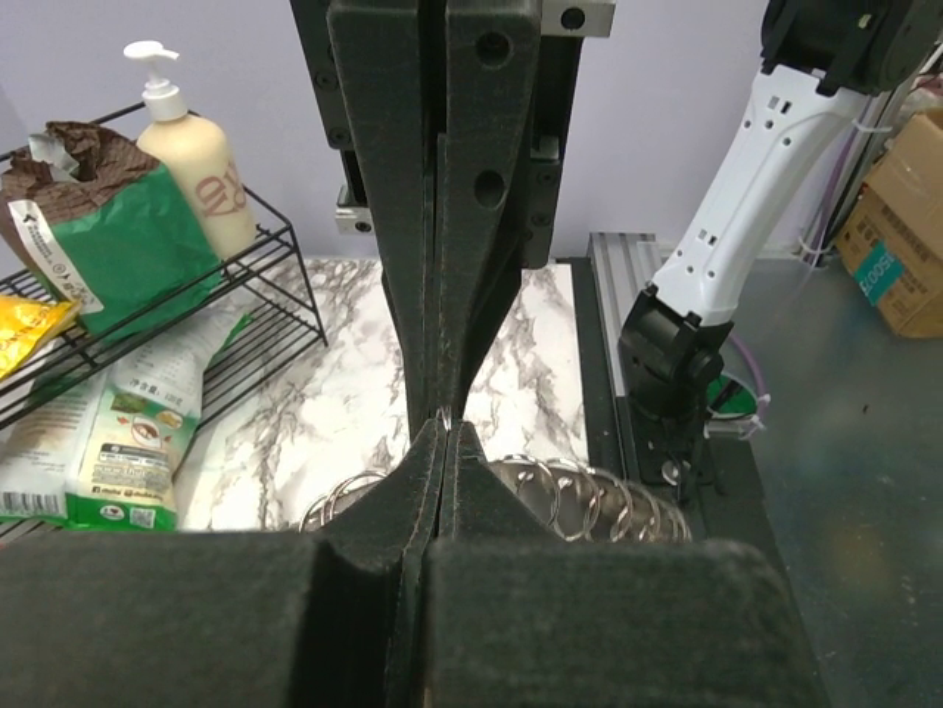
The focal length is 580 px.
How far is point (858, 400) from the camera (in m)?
0.616
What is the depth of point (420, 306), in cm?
15.8
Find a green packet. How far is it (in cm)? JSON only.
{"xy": [93, 457], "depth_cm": 47.9}
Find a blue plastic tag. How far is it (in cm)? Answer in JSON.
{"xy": [881, 269], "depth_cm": 68.8}
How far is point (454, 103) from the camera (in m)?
0.135
